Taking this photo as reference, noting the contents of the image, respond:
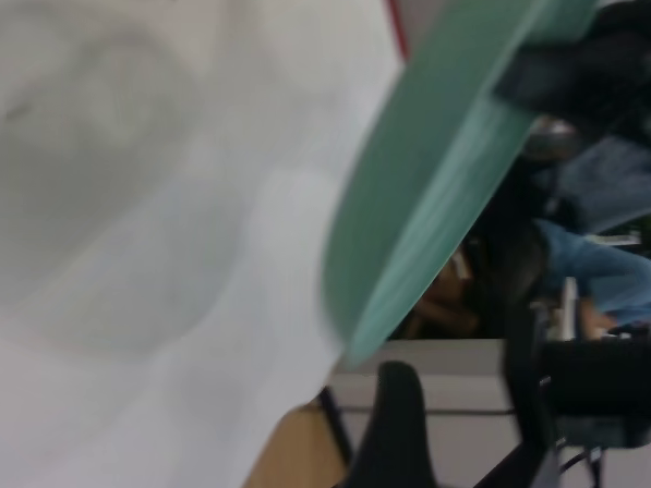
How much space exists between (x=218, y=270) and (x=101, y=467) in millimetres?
130

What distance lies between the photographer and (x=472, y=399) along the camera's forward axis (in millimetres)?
2564

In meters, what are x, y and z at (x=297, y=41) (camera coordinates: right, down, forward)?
(-0.021, -0.151, 0.505)

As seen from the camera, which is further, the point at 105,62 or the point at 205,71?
the point at 205,71

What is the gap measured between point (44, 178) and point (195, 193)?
104 mm

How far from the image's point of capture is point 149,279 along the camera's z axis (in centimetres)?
33.7

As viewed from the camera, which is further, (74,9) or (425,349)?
(425,349)

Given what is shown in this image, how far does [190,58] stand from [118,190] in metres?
0.102

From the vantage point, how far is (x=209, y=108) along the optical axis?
15.57 inches

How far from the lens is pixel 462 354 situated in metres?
2.879

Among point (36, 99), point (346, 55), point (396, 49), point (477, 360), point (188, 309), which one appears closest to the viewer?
point (36, 99)

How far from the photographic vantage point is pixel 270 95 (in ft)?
1.518

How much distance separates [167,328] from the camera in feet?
1.139

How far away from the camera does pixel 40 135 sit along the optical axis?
0.283 meters

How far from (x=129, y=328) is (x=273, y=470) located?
7.445ft

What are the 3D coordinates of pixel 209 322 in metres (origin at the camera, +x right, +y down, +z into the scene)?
(-0.066, 0.045, 0.382)

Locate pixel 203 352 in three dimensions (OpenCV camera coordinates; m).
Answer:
(-0.068, 0.061, 0.373)

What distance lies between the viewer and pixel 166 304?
13.68 inches

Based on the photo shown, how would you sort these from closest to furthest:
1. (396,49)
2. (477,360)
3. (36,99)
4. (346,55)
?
(36,99) < (346,55) < (396,49) < (477,360)

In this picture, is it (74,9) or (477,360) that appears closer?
(74,9)

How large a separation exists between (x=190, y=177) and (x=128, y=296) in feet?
0.274

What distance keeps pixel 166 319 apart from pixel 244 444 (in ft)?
0.357

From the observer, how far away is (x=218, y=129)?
40.2 centimetres
